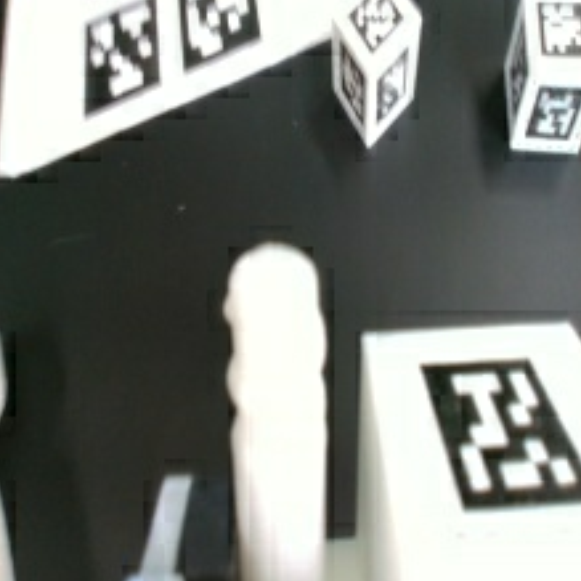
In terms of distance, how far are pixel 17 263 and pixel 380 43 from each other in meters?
0.20

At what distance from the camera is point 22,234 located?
9.11 inches

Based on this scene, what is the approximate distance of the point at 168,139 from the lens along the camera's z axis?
0.23 metres

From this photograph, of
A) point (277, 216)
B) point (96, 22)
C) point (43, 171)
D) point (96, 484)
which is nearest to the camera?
point (96, 484)

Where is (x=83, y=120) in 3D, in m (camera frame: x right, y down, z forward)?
(-0.121, -0.056, 0.248)

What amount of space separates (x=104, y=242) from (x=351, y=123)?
13.4cm

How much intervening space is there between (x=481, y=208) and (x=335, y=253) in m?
0.07

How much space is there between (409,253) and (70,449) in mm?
163

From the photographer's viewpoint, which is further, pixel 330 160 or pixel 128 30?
pixel 128 30

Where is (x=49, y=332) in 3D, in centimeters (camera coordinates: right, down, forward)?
(-12.0, 1.2, 21.1)

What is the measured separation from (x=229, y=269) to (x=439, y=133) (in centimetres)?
11.2

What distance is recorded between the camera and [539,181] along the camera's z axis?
0.641 feet

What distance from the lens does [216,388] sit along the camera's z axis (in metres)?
0.19

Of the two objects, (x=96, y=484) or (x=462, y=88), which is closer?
(x=96, y=484)

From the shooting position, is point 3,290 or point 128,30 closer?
point 3,290

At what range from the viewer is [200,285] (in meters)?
0.21

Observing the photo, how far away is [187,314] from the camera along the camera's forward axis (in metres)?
0.20

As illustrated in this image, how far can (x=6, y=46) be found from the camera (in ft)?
0.90

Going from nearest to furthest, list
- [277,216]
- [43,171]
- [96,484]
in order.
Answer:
[96,484] → [277,216] → [43,171]

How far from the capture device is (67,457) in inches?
7.54

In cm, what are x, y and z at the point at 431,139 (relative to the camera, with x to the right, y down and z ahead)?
(7.1, -4.3, 21.1)

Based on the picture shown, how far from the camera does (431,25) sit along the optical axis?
0.23 m

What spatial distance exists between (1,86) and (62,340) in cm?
12.5
